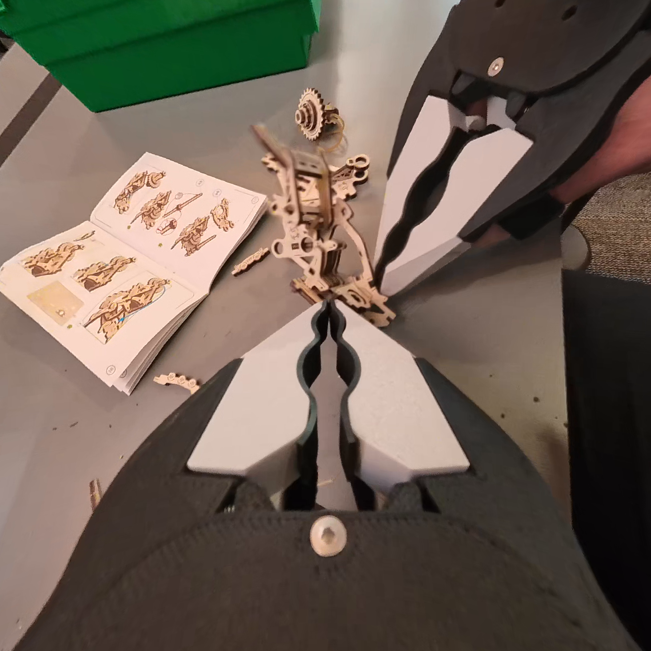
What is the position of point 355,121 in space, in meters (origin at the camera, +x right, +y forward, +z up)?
(0.027, 0.258, 0.177)

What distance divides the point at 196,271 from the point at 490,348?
20.8 centimetres

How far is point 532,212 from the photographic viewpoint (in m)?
0.134

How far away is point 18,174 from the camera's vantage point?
34.4 centimetres

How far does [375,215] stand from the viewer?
0.709 feet

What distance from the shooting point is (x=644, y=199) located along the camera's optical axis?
88.0cm

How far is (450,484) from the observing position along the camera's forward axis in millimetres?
59

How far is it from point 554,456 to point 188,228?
281 mm

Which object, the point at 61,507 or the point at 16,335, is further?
the point at 16,335

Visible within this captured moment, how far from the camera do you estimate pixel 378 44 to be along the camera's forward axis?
0.957ft

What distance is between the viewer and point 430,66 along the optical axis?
0.466ft

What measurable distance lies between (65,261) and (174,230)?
0.093 m

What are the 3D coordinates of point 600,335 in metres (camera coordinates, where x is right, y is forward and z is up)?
(0.155, 0.161, -0.006)

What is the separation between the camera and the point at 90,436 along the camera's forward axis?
0.198m

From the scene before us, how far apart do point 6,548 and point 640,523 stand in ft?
1.125

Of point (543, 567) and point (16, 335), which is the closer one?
point (543, 567)

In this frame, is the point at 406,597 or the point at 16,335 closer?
the point at 406,597

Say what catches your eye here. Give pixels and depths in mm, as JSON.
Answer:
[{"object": "grey table", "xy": [76, 437], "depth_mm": 200}, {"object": "green bin", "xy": [151, 32], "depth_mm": 278}, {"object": "gear assembly", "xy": [312, 114], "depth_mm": 238}, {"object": "open instruction booklet", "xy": [125, 255], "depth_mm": 250}]
